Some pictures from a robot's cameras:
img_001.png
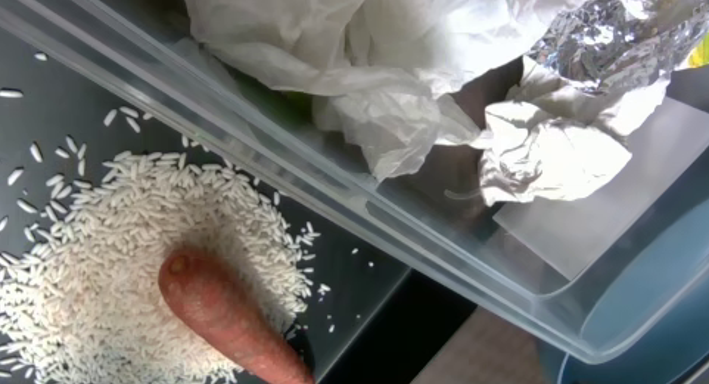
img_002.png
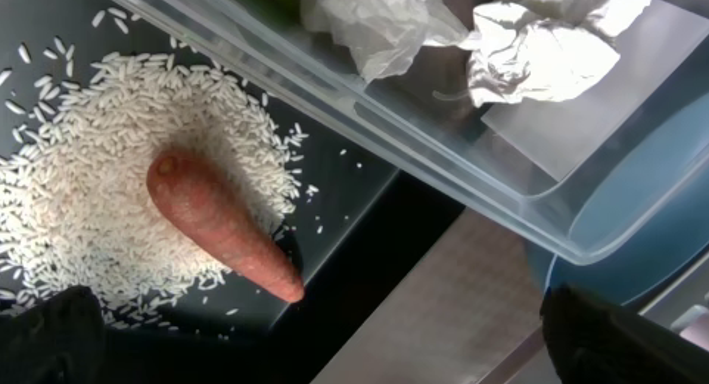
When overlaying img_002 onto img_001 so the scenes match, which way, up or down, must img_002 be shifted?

Down.

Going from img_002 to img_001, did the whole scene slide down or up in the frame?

Down.

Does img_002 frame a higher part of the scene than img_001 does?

No.

